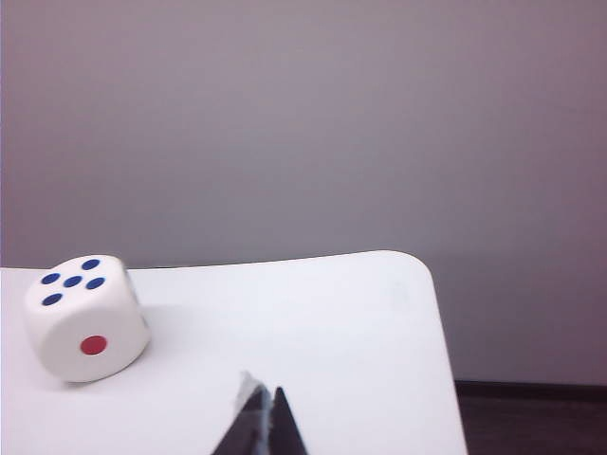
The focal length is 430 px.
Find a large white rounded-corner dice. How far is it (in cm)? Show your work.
Position in the image: (86, 318)
Edge pixels: (62, 262), (105, 377)
Size in pixels = √((105 − 62)² + (377 − 262)²) = 123 px
Actual size ≈ 10.7 cm
Depth = focal length × actual size / size in pixels = 430 × 10.7 / 123 = 37.4 cm
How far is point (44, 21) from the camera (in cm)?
71.6
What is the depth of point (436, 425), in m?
0.32
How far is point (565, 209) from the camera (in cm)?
79.3
